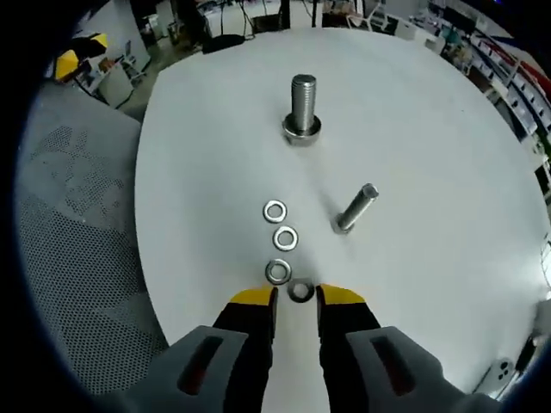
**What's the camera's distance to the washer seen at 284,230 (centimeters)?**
14.1

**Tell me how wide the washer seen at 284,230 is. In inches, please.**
0.8

